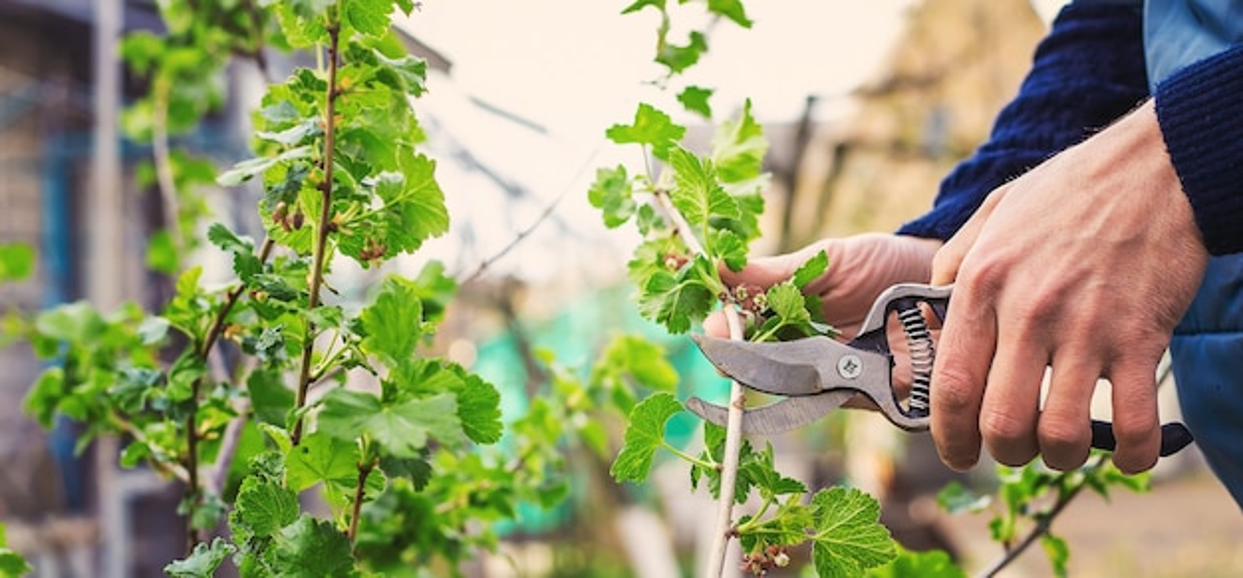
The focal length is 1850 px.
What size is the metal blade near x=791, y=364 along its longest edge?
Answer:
7.4 cm
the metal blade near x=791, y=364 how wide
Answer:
2.2 cm
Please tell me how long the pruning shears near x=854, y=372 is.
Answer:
20.1 cm
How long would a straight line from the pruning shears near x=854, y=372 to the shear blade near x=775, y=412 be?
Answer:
3.8 cm
